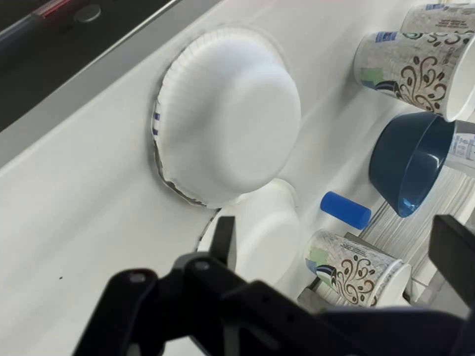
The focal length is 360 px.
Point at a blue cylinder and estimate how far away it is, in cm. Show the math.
Pixel: (345, 209)
Opposite edges: (322, 199), (368, 221)
Apparent size = √((368 − 322)² + (221 − 199)²) = 51 px
Physical size ≈ 6.7 cm
Depth = focal length × physical size ÷ apparent size = 360 × 6.7 ÷ 51 = 47.3 cm
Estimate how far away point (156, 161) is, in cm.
26.8
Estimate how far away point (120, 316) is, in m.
0.091
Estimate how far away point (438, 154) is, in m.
0.620
